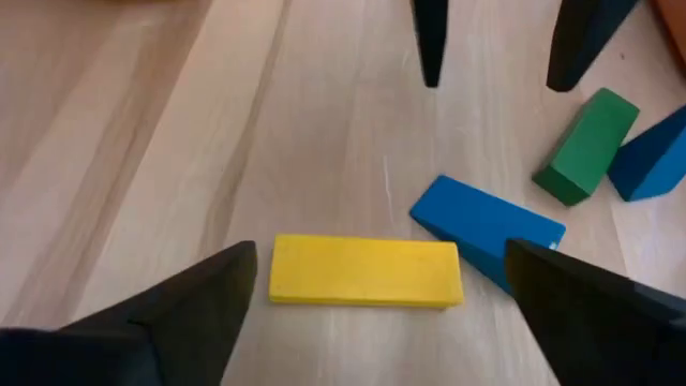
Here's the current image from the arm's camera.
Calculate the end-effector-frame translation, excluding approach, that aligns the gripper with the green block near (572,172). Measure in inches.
4 in to the right / 0 in up.
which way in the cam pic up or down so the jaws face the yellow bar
Down.
